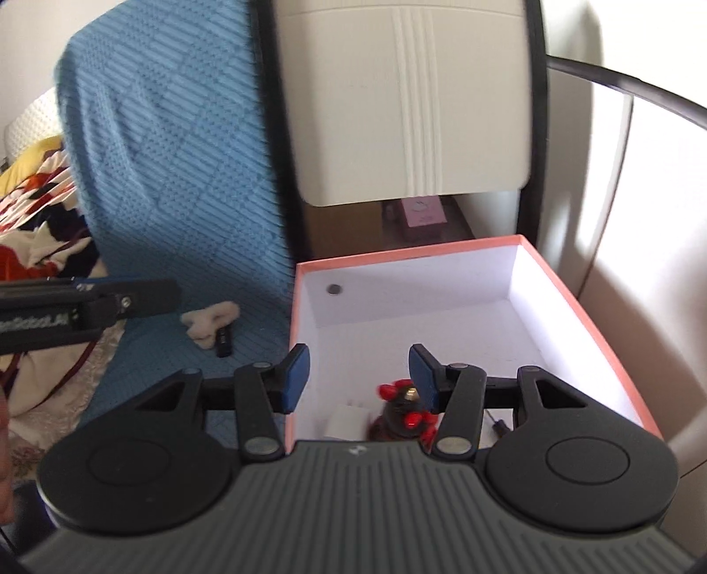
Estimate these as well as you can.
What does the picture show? A black gripper is held over an open white bin with a few small objects in it, next to a blue-covered surface.
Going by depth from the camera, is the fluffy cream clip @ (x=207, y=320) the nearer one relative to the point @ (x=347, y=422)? No
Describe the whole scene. A black two-sided gripper reaches toward a white bin with a pinkish-orange rim that holds a white block, a dark and red figure and a thin dark item. To the left, a blue quilted cover has a small pale soft-looking object and a black item on it. A cream panel with a dark frame stands behind the bin.
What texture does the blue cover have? A quilted, raised pattern
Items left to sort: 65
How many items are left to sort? There are 65 items left to sort.
